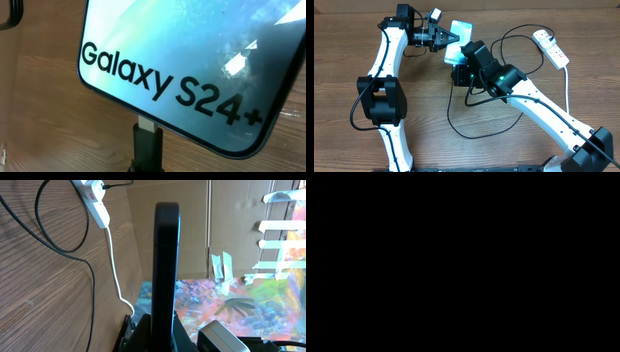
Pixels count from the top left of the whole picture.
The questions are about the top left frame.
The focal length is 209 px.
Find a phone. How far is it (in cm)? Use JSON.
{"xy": [206, 51], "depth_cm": 5.9}
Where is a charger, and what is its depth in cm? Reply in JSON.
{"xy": [148, 141], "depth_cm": 8.3}
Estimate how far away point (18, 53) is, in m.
0.699
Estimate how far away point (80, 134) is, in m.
0.479
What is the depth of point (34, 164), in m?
0.599
